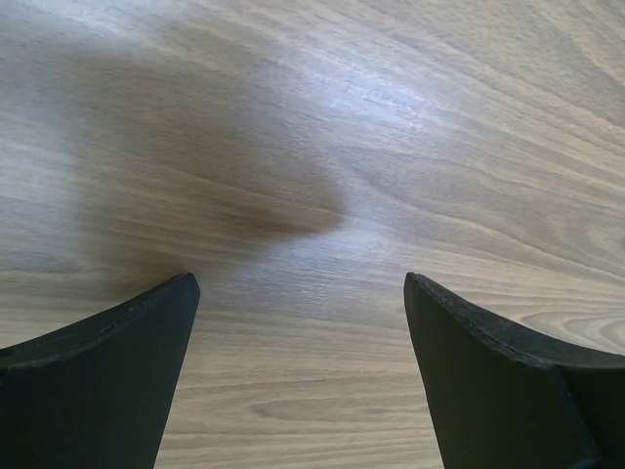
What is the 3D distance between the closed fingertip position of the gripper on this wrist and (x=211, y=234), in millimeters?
40

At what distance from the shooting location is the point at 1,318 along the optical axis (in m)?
0.136

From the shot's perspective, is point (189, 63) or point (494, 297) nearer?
point (189, 63)

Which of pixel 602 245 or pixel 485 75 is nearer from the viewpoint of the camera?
pixel 485 75

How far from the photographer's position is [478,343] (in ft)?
0.281

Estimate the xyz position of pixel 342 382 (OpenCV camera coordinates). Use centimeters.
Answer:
(1.5, 7.8, 21.0)

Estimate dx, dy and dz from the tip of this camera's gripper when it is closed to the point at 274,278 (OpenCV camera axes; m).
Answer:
(-0.012, 0.001, 0.019)

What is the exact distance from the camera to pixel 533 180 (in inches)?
7.77

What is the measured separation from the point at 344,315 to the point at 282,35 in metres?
0.126

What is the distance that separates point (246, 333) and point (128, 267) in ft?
0.196

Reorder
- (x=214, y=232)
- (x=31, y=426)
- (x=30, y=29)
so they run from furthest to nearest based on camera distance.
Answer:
(x=214, y=232), (x=30, y=29), (x=31, y=426)

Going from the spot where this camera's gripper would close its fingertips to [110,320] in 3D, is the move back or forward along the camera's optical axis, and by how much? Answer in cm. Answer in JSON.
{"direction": "back", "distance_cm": 5.2}

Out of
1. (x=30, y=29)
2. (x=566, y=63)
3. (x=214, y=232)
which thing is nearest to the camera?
(x=30, y=29)

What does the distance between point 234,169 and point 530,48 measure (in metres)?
0.138

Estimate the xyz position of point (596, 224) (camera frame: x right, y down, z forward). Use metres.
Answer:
(0.170, -0.010, 0.229)

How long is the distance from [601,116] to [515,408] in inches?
7.54

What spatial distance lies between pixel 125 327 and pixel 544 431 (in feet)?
0.305

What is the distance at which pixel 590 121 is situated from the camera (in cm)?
19.4

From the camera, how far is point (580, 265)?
241 mm

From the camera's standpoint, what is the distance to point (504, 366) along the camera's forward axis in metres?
0.074

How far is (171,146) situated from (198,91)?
0.021 m

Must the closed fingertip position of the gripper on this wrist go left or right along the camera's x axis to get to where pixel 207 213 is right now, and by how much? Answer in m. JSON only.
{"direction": "left", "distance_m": 0.036}

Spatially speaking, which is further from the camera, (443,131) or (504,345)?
(443,131)

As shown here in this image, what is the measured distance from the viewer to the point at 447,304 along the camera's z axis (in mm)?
109

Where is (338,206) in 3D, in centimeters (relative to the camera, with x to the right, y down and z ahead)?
(1.0, -1.4, 16.5)

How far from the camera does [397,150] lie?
163 mm

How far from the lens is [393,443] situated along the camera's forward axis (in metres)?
0.250
